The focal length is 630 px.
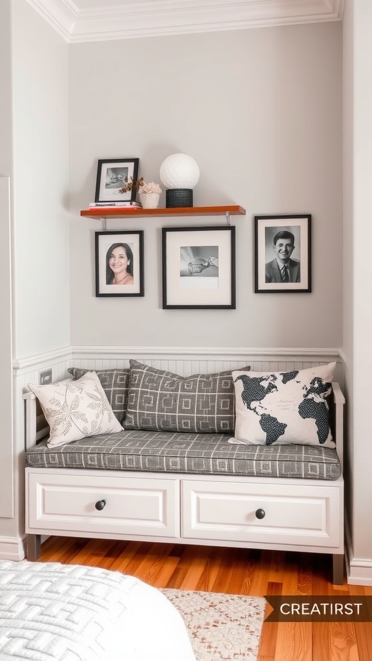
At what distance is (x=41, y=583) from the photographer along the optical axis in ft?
4.61

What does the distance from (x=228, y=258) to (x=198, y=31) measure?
1266 mm

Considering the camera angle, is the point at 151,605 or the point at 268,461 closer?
the point at 151,605

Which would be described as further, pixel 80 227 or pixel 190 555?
pixel 80 227

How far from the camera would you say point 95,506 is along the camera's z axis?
2.96m

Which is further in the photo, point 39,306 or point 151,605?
point 39,306

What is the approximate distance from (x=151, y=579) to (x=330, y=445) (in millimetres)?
1022

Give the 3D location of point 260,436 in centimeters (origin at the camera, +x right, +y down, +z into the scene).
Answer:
(35, 50, 299)

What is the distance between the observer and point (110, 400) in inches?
136

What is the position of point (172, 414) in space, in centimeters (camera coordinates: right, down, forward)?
(-7, 44, 331)

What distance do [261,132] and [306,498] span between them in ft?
6.40

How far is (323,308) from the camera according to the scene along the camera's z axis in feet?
11.3

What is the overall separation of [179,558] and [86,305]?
1530mm

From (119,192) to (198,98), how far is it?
0.68m

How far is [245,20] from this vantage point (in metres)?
3.42

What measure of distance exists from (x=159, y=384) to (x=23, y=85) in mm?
1653

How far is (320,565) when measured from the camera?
9.75 feet

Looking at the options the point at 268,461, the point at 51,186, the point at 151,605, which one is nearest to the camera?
the point at 151,605

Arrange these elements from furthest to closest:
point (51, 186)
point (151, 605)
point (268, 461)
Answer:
1. point (51, 186)
2. point (268, 461)
3. point (151, 605)

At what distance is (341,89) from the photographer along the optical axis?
336cm

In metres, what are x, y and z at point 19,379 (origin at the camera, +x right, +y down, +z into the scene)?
(-0.81, 0.24, 3.05)

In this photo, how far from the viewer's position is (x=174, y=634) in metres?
1.43

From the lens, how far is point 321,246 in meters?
3.43
